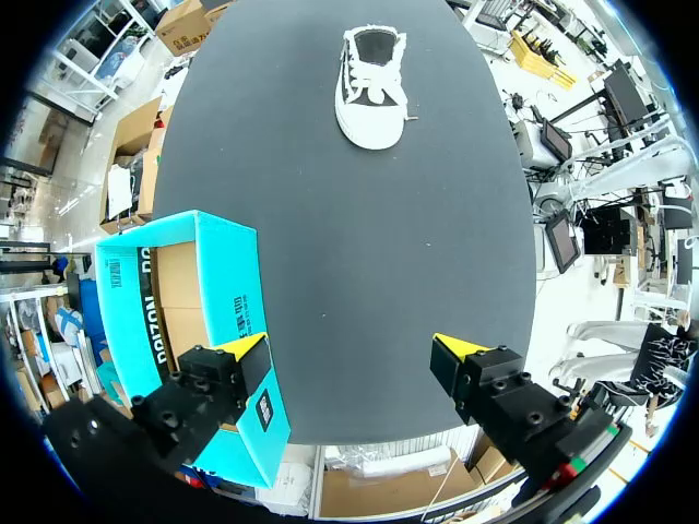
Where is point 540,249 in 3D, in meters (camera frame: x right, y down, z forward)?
(0.885, -0.033, 0.819)

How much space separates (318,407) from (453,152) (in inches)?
18.43

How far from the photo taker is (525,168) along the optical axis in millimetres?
924

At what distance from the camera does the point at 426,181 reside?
0.32m

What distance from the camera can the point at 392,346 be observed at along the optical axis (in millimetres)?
318

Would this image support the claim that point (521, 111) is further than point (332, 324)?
Yes

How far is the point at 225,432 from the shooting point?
0.28 metres

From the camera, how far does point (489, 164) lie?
0.32 meters

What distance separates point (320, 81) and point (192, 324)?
0.46 meters

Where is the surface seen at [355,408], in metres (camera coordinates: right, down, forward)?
(0.006, 0.249, 0.318)

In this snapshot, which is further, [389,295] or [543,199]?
[543,199]

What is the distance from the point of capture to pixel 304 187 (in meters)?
0.31

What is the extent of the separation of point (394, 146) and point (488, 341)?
351mm

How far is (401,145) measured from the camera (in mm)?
314

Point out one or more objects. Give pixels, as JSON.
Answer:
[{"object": "shoebox", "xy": [202, 329]}]

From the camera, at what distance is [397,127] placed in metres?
0.28

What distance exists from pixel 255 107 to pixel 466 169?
1.199ft

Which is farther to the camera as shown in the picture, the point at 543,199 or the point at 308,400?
the point at 543,199
